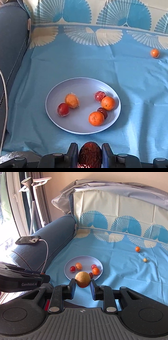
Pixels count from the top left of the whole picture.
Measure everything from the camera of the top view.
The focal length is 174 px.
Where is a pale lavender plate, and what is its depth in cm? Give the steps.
Position in the image: (58, 119)
Edges: (45, 106), (121, 106)
Size in the image = 121 − 45 = 76 px
Actual size ≈ 20.1 cm
Distance = focal length × actual size ÷ size in the image = 174 × 20.1 ÷ 76 = 46.0 cm
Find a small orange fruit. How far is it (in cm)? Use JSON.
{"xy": [154, 52], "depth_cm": 63.8}
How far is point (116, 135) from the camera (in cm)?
42.2
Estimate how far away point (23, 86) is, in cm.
50.0
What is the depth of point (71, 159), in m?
0.108
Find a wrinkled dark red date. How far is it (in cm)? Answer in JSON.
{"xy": [90, 159], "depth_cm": 12.8}
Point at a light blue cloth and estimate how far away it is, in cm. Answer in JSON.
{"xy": [154, 94], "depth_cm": 51.9}
